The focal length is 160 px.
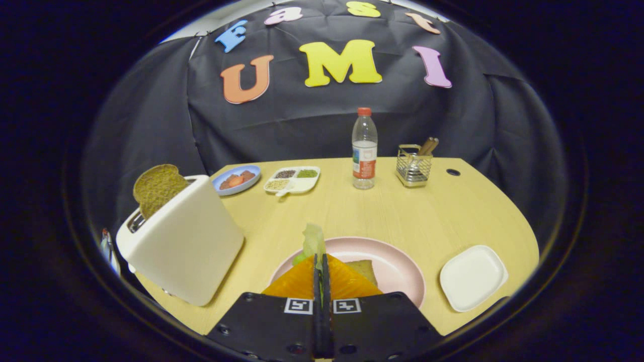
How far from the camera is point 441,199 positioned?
349 mm

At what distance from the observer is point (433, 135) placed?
2.198 ft

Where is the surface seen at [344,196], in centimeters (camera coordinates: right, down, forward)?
(4.6, 3.4, 41.4)

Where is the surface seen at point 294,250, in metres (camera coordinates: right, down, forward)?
(-0.057, 0.132, 0.261)

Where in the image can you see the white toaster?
[183, 241]

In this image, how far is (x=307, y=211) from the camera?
0.37m

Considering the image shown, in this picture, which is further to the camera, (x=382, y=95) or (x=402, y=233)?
(x=382, y=95)

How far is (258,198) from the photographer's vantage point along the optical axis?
0.43 metres

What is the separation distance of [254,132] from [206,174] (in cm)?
43.9

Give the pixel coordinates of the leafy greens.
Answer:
[314, 240]

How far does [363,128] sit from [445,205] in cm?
30.0

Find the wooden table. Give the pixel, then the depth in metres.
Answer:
[432,215], 0.300 metres

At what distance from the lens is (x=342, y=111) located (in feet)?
2.23

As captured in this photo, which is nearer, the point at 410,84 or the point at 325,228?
the point at 325,228

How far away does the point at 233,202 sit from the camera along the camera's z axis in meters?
0.42

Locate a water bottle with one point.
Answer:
(364, 149)

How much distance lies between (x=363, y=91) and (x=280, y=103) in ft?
1.31

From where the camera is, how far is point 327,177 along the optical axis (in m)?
0.53

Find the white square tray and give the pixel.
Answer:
[473,277]

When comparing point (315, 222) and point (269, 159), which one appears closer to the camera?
point (315, 222)

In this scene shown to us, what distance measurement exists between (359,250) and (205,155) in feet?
3.32

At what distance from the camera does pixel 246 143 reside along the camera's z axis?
76.8 centimetres

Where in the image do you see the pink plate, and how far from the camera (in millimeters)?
(397, 269), 192 millimeters
